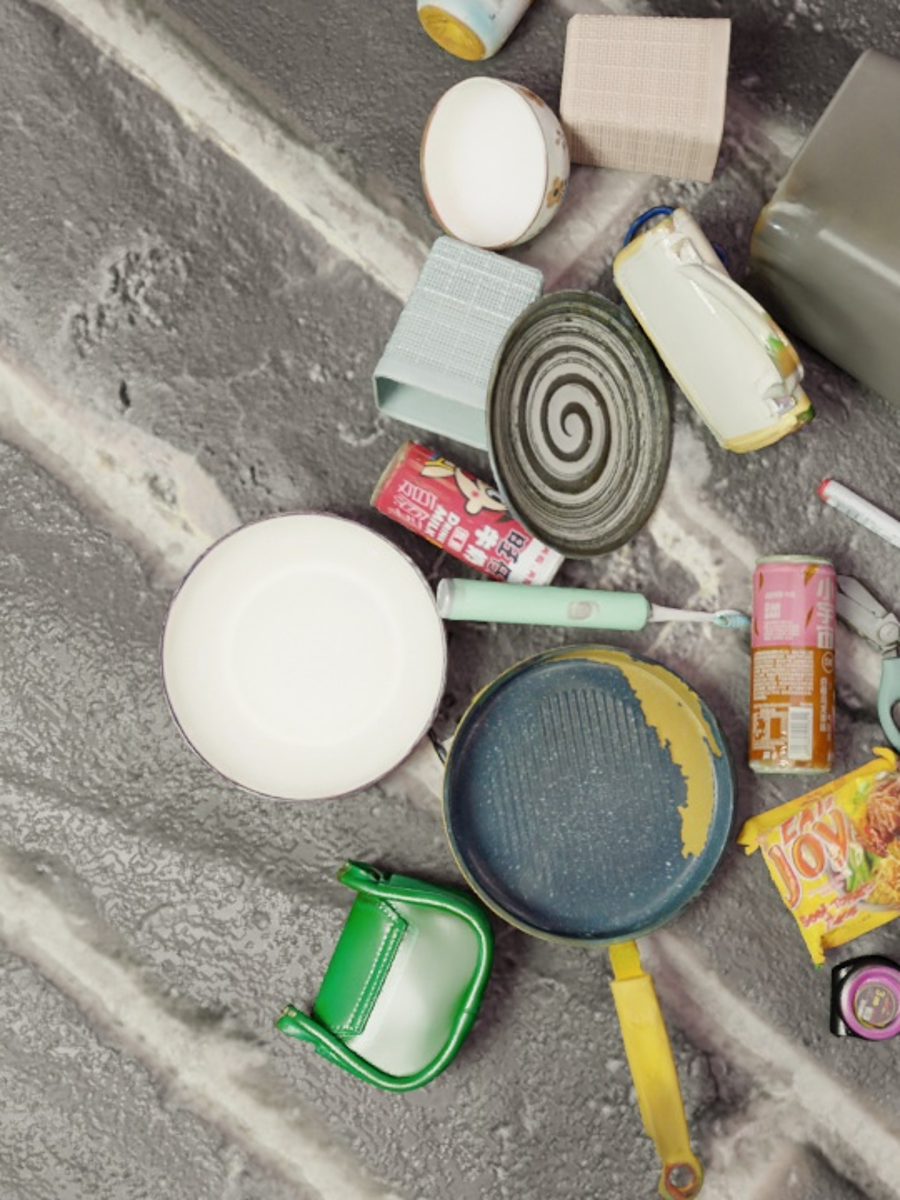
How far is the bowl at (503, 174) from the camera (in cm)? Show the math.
Edge pixels: (494, 77), (494, 250)
True size ≈ 12.0 cm
Size in the image = 250 - 77 = 173 px
Focal length ≈ 1530 px
Depth = focal length × true size / size in the image = 1530 × 12.0 / 173 = 106.1 cm
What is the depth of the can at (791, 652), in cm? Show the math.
Edge pixels: (793, 555), (791, 773)
True size ≈ 14.8 cm
Size in the image = √((793 - 791)² + (773 - 555)²) = 218 px
Depth = focal length × true size / size in the image = 1530 × 14.8 / 218 = 103.9 cm
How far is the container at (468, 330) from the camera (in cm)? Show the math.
Edge pixels: (486, 250), (424, 430)
True size ≈ 12.9 cm
Size in the image = √((486 - 424)² + (430 - 250)²) = 190 px
Depth = focal length × true size / size in the image = 1530 × 12.9 / 190 = 103.9 cm
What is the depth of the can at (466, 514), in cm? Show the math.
Edge pixels: (385, 468), (557, 572)
True size ≈ 13.6 cm
Size in the image = √((557 - 385)² + (572 - 468)²) = 201 px
Depth = focal length × true size / size in the image = 1530 × 13.6 / 201 = 103.5 cm
